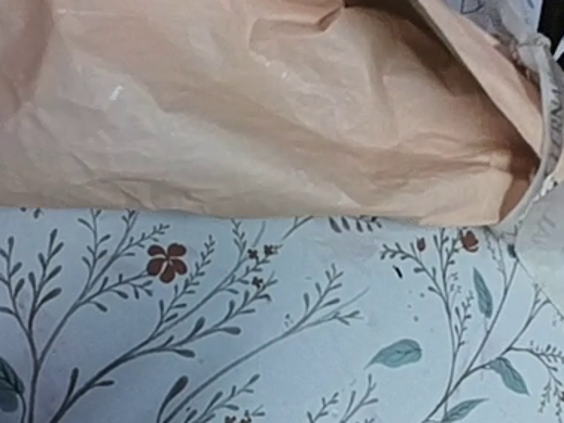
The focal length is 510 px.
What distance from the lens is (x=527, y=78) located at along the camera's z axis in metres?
0.213

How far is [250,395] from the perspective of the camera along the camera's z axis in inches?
6.09

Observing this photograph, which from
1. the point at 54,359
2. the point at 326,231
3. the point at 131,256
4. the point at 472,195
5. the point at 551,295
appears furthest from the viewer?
the point at 551,295

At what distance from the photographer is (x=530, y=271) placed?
0.796 ft

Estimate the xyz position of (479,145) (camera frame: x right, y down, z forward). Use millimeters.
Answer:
(86, -29, 209)

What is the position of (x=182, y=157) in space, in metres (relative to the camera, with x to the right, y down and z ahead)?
(-0.029, -0.015, 0.143)

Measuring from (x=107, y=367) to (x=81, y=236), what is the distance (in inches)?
1.61

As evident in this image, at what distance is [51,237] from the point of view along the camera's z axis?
0.145 meters

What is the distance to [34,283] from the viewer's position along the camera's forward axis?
137 mm

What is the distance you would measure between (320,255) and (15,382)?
11.4cm

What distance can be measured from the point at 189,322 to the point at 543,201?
174 mm

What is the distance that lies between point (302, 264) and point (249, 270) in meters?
0.021

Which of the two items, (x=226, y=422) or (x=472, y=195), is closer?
(x=226, y=422)

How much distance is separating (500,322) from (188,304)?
147 mm

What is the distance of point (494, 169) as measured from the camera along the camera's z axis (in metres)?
0.214

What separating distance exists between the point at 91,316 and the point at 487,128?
0.175 meters

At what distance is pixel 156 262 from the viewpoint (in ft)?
0.517

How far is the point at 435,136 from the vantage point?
0.642 ft

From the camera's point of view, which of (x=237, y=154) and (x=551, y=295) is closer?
(x=237, y=154)

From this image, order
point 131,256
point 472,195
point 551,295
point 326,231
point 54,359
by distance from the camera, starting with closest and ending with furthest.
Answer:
1. point 54,359
2. point 131,256
3. point 326,231
4. point 472,195
5. point 551,295

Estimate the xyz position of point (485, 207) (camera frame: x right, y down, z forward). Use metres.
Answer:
(0.093, -0.001, 0.220)

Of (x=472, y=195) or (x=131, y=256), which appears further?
(x=472, y=195)

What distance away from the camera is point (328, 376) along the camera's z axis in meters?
0.169
